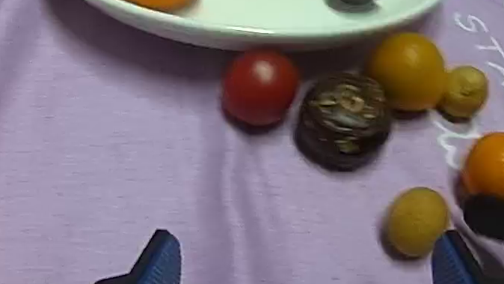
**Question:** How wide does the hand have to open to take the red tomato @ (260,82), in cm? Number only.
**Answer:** 2.8

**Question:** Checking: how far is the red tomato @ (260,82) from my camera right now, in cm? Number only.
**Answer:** 17.6

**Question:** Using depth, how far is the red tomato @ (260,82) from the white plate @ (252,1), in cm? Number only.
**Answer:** 7.5

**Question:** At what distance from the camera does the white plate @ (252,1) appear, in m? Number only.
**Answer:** 0.233

